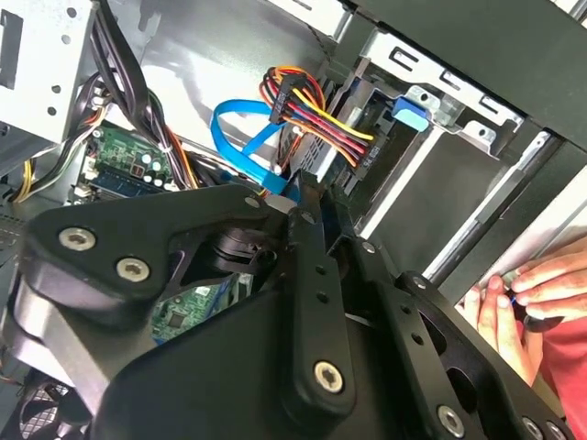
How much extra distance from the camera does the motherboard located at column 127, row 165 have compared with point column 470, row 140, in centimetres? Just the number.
12.5

